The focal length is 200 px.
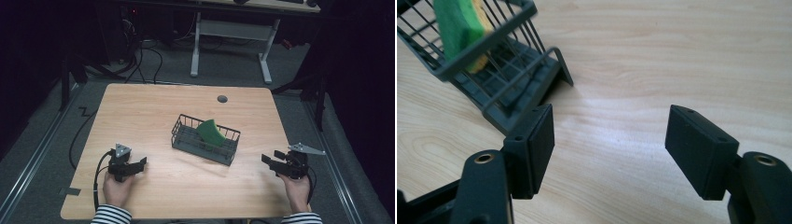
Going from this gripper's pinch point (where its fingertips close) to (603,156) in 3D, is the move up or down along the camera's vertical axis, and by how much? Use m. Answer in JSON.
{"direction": "down", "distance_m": 0.034}

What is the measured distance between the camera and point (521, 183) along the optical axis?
7.1cm

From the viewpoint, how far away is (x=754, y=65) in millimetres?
202

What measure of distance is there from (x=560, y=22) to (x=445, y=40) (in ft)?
0.58

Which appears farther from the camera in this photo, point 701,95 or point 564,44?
point 564,44

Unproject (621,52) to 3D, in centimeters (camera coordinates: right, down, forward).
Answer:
(3.4, -7.5, 25.6)

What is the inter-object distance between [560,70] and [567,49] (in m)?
0.07

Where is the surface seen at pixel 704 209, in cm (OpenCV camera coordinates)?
(8.0, 7.1, 14.6)

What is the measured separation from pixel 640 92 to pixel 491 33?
0.479ft

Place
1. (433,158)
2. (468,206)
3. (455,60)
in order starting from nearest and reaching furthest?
1. (468,206)
2. (455,60)
3. (433,158)

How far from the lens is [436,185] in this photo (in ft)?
0.69

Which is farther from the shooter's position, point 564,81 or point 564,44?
point 564,44

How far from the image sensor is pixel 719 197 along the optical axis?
7.2 centimetres

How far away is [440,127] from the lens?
0.835 feet

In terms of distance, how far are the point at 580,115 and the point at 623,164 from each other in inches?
2.78

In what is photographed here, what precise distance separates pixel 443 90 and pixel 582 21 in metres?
0.23

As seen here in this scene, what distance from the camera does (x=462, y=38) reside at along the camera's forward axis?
17.8cm

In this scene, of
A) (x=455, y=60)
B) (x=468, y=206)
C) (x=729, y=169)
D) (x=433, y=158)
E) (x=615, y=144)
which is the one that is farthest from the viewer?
(x=433, y=158)

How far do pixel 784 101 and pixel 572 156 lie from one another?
19.5 centimetres

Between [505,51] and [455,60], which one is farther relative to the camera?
[505,51]

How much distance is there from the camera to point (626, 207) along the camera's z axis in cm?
15.8

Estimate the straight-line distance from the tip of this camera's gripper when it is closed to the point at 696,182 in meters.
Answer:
0.05

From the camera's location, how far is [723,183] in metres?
0.07

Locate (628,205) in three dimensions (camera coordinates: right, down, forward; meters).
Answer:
(0.027, 0.074, 0.159)

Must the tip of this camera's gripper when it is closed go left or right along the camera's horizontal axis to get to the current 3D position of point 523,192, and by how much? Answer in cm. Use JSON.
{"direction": "left", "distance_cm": 3.4}

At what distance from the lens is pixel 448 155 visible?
227mm

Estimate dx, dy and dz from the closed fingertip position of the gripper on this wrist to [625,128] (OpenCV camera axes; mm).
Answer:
(22, 9, 83)
